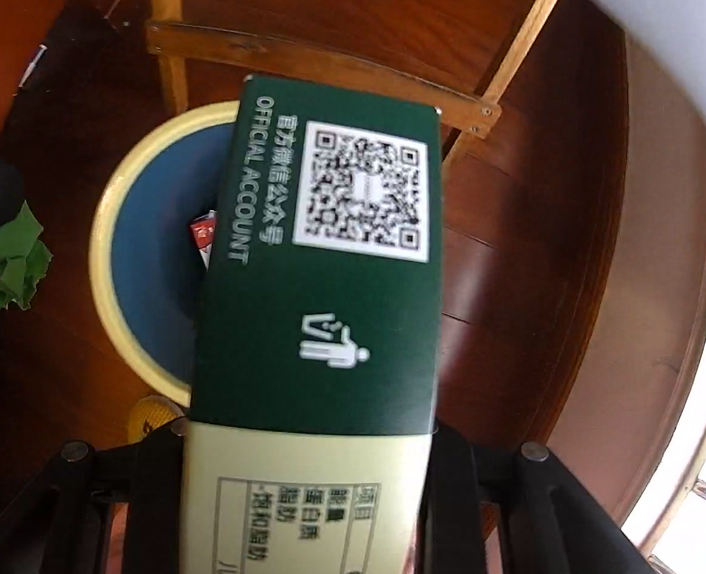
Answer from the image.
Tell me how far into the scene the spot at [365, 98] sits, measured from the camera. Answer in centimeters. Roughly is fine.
Close to 7 centimeters.
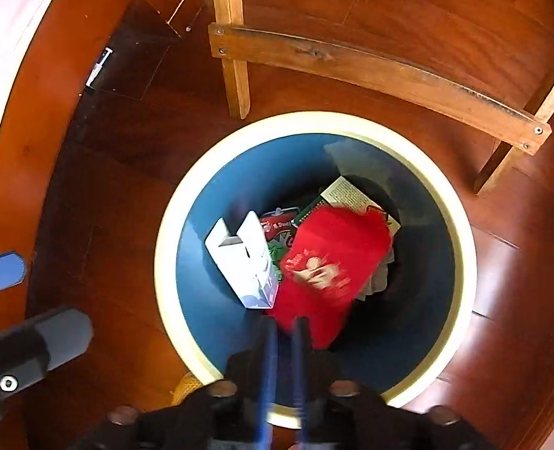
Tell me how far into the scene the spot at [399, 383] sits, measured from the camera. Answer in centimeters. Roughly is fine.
Close to 22 centimeters.
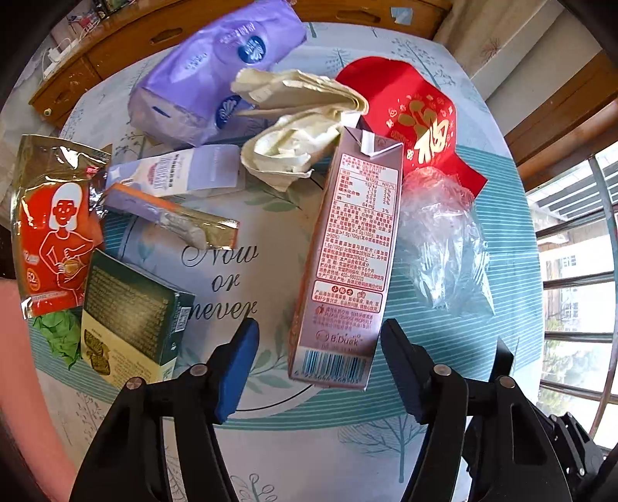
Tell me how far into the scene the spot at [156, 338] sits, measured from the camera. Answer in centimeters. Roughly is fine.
Close to 12 centimeters.
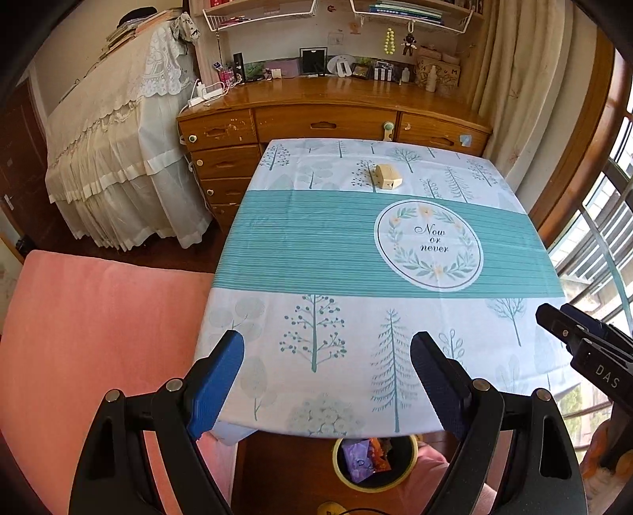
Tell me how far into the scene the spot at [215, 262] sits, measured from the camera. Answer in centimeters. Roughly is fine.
Close to 120 centimeters.
